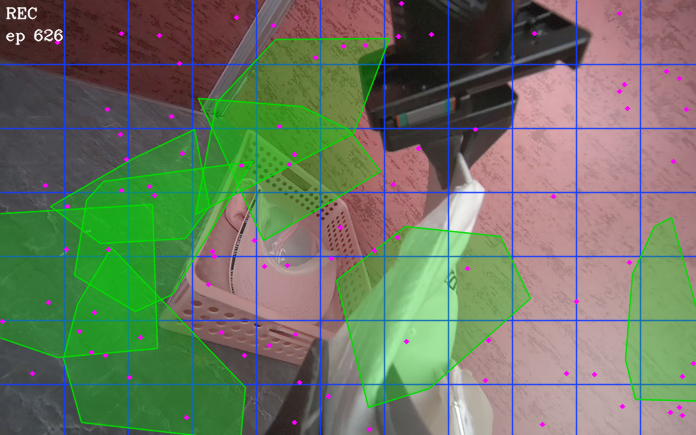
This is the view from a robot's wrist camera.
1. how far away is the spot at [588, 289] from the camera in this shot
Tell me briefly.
Somewhere near 43.8cm.
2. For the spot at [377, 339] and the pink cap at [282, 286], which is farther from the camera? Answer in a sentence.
The farther one is the pink cap at [282, 286].
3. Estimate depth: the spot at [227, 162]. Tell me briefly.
Around 48.0cm.
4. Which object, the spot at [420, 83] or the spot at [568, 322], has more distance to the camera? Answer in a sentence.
The spot at [568, 322], it's more distant.
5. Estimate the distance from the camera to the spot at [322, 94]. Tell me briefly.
Roughly 55.2cm.
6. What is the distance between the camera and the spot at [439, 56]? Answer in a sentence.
It's roughly 11.1cm from the lens.
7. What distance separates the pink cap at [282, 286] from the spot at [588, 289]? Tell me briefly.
~53.5cm
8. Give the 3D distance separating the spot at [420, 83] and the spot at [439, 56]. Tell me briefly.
About 1.4cm, straight-line.
